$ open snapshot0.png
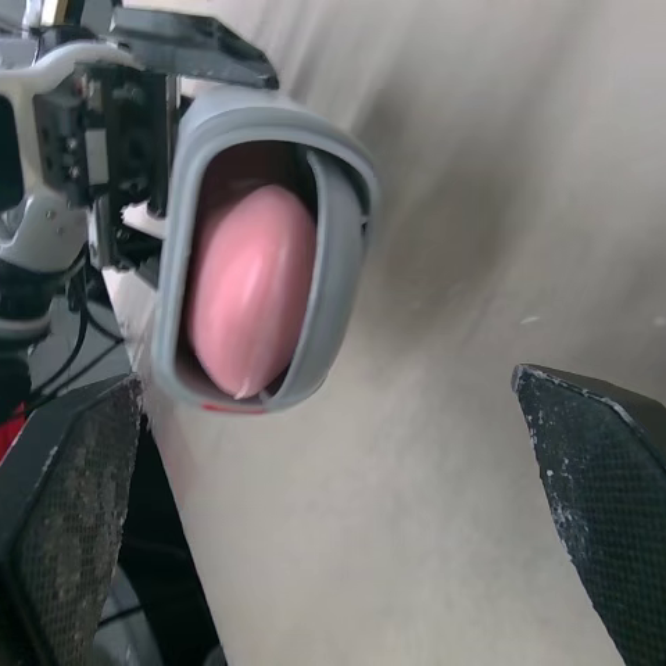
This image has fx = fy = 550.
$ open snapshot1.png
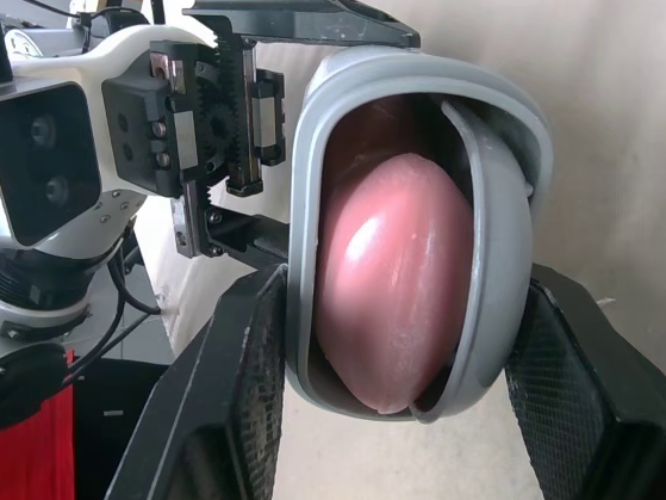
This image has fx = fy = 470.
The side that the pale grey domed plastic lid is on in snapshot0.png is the left.
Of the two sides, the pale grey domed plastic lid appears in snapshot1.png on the right.
